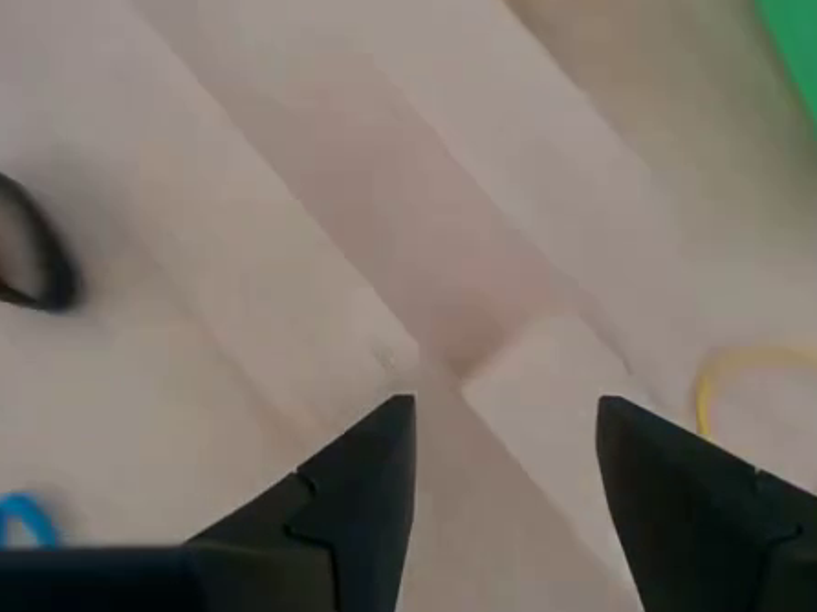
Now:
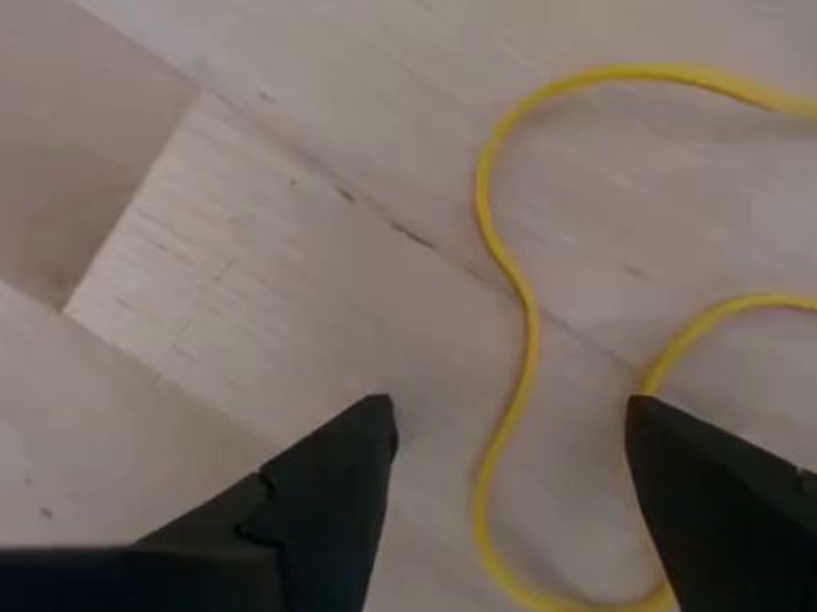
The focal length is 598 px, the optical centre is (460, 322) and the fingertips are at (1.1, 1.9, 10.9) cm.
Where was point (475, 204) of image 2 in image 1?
[697, 395]
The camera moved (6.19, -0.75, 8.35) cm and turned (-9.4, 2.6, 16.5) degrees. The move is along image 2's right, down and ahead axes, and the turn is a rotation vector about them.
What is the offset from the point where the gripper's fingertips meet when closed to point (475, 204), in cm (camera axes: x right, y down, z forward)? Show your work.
Same point in image 1: (697, 395)
Lens distortion: small
Corrected for the turn = (697, 395) rotated by (9.4, -2.6, -16.5) degrees = (664, 232)
Parallax in x = 664 - 475 = 189 px
Pixels from centre = 664 - 460 = 204 px
Depth = (focal length * move right - pixels from centre * move ahead) / parallax = (598 * 6.19 - 204 * 8.35) / 189 = (3701.62 - 1703.4) / 189 = 1998.22 / 189 = 10.6 cm
Right of the camera = (x - centre x) * depth / focal length = (475 - 460) * 10.6 / 598 = 0.3 cm
Down from the camera = (y - centre y) * depth / focal length = (204 - 322) * 10.6 / 598 = -2.1 cm
Offset = (right, down, depth) - fingertips = (0.3, -2.1, 10.6) - (1.1, 1.9, 10.9) = (-0.8, -4.0, -0.3) cm
Is that point where the fingertips would close? no
